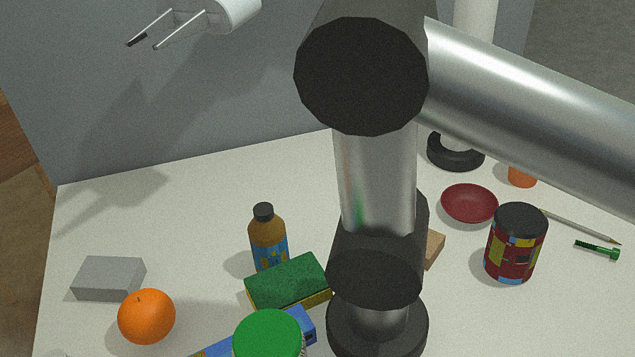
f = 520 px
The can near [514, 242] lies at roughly 71.4 centimeters from the camera.
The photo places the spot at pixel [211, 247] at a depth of 86.6 centimeters.
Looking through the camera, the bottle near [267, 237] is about 75.0 centimeters away.
